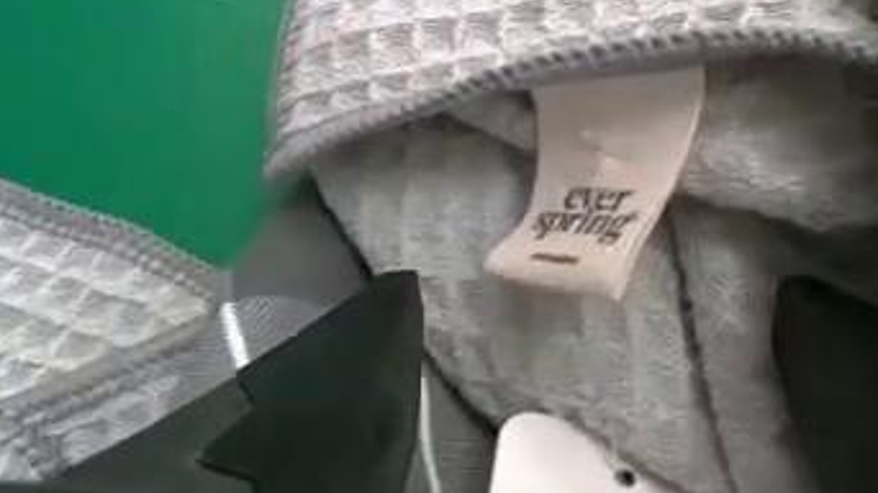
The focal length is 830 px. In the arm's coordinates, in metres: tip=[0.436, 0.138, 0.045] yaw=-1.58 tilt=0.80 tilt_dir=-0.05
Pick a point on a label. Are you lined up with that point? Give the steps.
Label: at (596, 188)
Spot straight below the gripper: (610, 314)
Gap right in the image: about -0.002 m
Gap up in the image: about 0.014 m
Image right, in the arm's axes = (cos(yaw), sin(yaw)) = (cos(-1.58), sin(-1.58)) = (-0.009, -1.000)
Image up, in the arm's axes = (-sin(yaw), cos(yaw)) = (1.000, -0.009)
Move = gap right * image right + gap up * image up = -0.002 * (-0.009, -1.000) + 0.014 * (1.000, -0.009) = (0.014, 0.002) m
Target = tip + move = (0.436, 0.138) + (0.014, 0.002) = (0.450, 0.140) m
Length of the move = sqrt(0.014^2 + 0.002^2) = 0.014 m
Lined up (within 0.02 m)? 0.014 < 0.02, so yes
